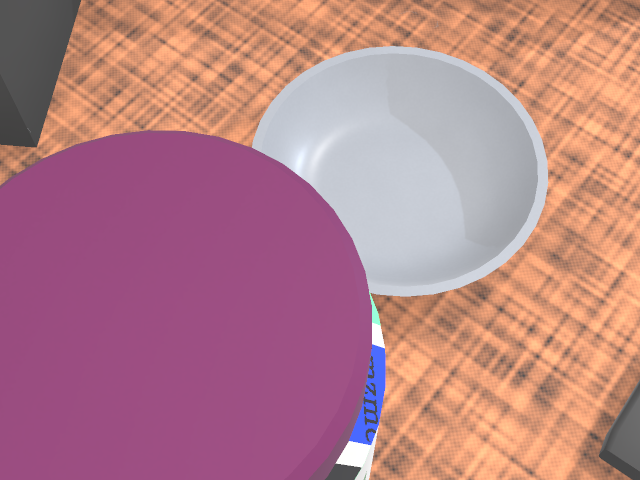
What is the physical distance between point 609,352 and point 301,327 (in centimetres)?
15.0

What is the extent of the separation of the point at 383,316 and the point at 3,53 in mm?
133

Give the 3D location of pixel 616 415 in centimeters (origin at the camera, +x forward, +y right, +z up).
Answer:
(24.8, 8.2, -4.8)

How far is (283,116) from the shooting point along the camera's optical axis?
0.912 feet

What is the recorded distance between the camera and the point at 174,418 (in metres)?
0.128

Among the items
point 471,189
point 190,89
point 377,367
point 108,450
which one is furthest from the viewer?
point 190,89

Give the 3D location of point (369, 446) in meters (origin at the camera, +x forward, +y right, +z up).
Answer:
(0.146, 0.008, -0.034)

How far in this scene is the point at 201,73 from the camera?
30.6cm

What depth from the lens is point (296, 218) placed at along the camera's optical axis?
0.471ft

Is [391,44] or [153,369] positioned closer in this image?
[153,369]

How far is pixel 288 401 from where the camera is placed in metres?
0.129

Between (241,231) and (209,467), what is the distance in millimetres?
38

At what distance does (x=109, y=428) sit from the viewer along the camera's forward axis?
0.418 feet

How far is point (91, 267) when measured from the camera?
14.0 centimetres

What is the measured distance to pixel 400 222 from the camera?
0.895 feet

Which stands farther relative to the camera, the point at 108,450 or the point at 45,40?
the point at 45,40

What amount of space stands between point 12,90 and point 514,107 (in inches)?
5.95

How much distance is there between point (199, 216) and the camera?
5.67 inches

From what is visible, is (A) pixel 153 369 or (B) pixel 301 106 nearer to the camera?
(A) pixel 153 369

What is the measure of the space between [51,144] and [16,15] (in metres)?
0.044

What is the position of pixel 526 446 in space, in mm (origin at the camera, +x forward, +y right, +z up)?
(244, 56, -56)

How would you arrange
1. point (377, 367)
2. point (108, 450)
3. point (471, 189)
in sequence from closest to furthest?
1. point (108, 450)
2. point (377, 367)
3. point (471, 189)

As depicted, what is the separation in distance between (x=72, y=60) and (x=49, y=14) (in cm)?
2.1
